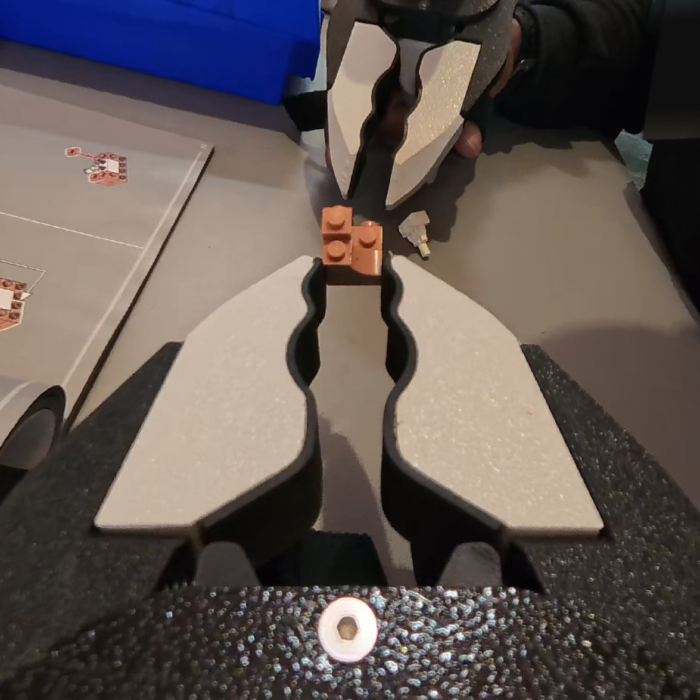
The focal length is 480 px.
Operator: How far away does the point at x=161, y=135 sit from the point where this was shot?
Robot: Roughly 263 millimeters.
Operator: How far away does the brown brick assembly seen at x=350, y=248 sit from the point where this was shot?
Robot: Roughly 128 millimeters.
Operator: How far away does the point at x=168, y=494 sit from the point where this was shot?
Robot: Roughly 69 millimeters.
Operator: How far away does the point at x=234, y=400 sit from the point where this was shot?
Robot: Roughly 83 millimeters.
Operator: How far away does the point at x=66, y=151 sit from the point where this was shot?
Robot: Roughly 236 millimeters.
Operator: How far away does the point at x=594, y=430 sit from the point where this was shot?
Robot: Roughly 77 millimeters.
